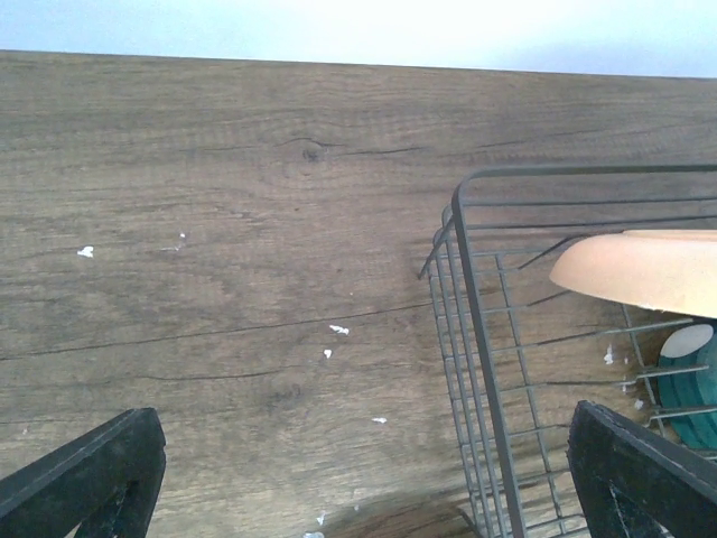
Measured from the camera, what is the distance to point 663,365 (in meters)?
0.360

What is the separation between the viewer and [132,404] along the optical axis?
283 mm

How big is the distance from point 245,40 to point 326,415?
0.982 feet

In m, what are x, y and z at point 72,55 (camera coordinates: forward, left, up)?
(0.337, 0.226, 0.169)

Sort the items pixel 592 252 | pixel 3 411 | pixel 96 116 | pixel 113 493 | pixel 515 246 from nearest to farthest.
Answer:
pixel 113 493 < pixel 592 252 < pixel 3 411 < pixel 96 116 < pixel 515 246

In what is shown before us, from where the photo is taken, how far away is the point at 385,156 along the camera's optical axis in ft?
1.234

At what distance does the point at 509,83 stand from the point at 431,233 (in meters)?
0.189

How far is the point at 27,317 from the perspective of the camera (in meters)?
0.281

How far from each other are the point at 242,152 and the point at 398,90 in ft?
0.508

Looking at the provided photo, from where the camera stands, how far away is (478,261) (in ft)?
1.211

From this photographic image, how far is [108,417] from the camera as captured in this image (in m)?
0.277

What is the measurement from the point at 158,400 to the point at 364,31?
32.3 centimetres

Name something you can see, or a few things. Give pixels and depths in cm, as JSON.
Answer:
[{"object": "tabletop", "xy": [224, 224], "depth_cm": 32.8}]

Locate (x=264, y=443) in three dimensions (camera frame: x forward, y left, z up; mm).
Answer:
(294, 66, -114)

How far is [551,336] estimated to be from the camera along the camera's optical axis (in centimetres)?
36.5

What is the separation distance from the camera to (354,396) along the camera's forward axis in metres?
0.316

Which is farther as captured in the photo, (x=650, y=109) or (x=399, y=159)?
(x=650, y=109)

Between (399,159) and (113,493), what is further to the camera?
(399,159)
